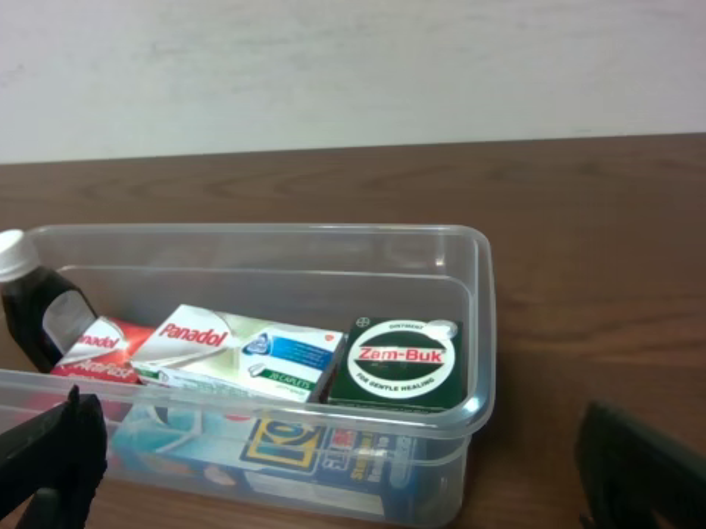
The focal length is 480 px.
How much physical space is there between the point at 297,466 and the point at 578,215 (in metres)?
0.339

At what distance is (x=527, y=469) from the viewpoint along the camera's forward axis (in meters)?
0.251

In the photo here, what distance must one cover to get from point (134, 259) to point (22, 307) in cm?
7.6

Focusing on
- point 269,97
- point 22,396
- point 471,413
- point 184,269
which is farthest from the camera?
point 269,97

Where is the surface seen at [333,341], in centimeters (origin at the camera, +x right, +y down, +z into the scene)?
(-1.1, 4.3, 26.7)

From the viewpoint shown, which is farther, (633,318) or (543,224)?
(543,224)

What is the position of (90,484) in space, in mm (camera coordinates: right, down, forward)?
(-50, 42, 89)

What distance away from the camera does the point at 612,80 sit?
0.517 metres

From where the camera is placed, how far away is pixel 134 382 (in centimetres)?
28.5

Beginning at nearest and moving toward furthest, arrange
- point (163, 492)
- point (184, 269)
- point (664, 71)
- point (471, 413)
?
point (471, 413), point (163, 492), point (184, 269), point (664, 71)

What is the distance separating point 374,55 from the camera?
54.7 cm

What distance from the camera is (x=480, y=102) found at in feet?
1.828

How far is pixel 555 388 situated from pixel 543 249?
146 mm

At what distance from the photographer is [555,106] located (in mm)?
544

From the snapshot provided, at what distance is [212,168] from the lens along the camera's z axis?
2.060 ft

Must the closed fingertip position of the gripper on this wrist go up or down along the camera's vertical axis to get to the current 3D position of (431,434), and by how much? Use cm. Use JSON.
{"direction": "down", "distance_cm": 2.7}

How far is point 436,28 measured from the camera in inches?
20.45

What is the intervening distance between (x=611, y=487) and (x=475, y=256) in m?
0.165

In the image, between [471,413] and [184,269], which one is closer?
[471,413]

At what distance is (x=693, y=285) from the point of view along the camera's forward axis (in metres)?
0.345

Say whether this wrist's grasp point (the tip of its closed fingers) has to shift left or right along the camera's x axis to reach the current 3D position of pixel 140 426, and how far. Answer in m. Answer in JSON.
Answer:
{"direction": "left", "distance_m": 0.104}

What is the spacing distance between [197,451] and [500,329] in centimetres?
21.0

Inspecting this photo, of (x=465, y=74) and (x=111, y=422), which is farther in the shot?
(x=465, y=74)

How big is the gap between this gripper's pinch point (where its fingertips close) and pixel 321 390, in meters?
0.156

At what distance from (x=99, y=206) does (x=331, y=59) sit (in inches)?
13.16

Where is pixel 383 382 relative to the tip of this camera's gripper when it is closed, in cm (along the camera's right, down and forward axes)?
(1.8, 2.5, 14.5)

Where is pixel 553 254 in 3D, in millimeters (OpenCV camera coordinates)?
(163, -8, 393)
